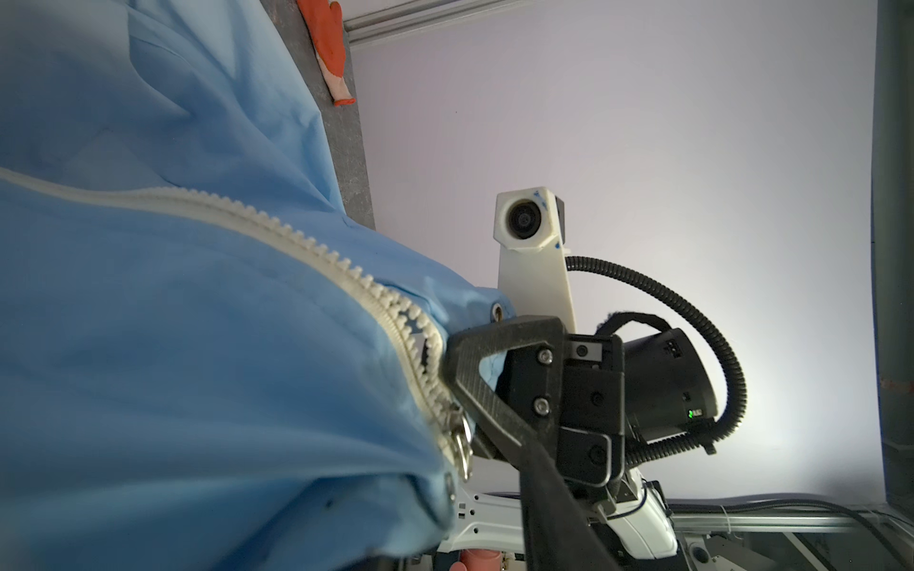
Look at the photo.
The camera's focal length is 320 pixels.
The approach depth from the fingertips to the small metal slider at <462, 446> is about 0.01m.
